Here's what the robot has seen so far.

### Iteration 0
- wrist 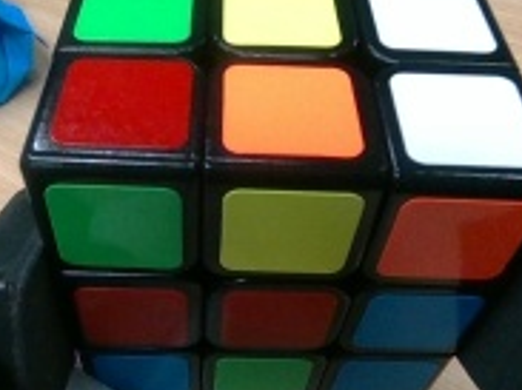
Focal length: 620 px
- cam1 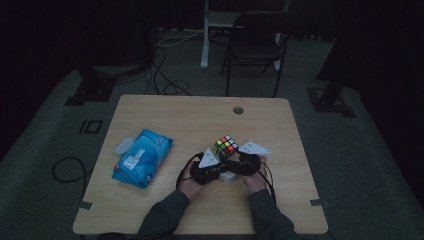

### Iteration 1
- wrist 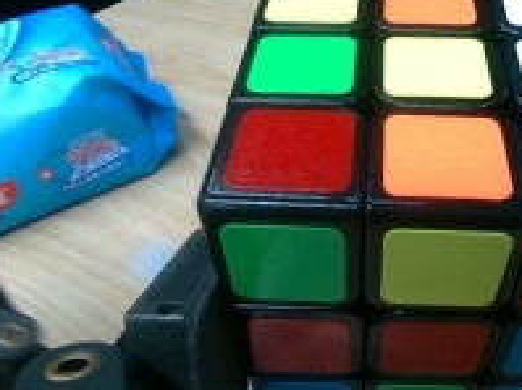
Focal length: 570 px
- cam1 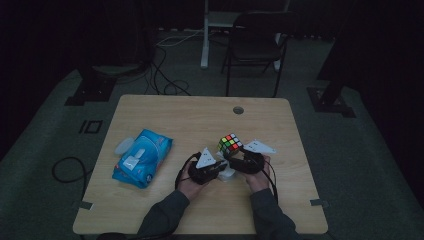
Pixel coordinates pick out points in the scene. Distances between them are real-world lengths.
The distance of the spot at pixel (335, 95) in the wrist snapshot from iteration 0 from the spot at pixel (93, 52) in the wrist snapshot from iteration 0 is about 2.8 cm.
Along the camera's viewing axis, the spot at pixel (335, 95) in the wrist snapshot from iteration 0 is 7.1 cm out.
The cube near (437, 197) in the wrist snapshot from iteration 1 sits 5.9 cm from the camera.
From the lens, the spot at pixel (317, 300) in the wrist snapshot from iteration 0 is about 8.1 cm away.
